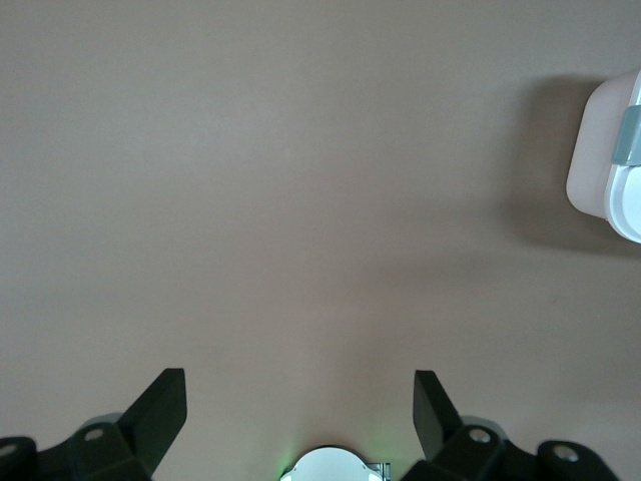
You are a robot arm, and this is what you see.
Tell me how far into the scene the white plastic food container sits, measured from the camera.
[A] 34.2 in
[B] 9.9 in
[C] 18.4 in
[C]
